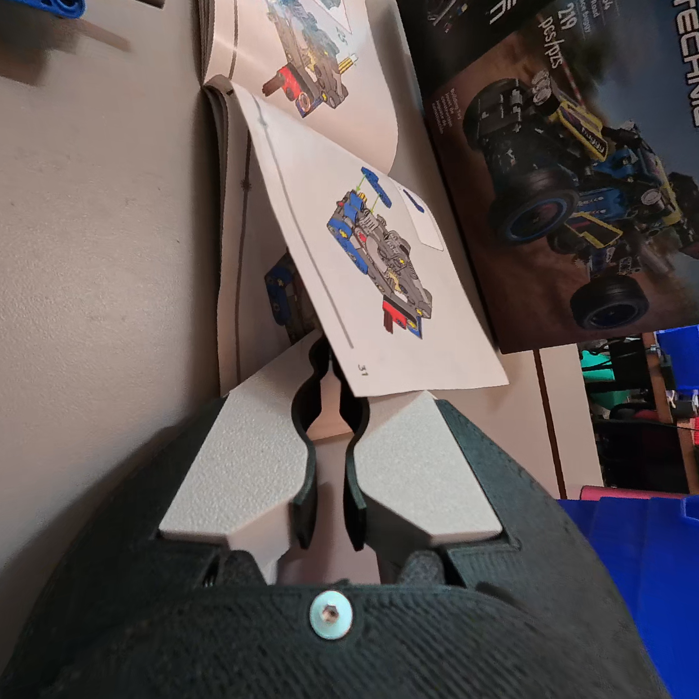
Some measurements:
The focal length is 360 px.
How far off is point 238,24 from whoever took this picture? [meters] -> 0.132 meters.
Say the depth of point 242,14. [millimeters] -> 133 millimeters.
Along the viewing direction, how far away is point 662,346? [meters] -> 1.345 meters.
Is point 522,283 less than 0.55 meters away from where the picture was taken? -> Yes.
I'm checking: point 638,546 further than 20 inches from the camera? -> No.
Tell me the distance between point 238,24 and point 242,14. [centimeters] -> 0.5 centimeters.
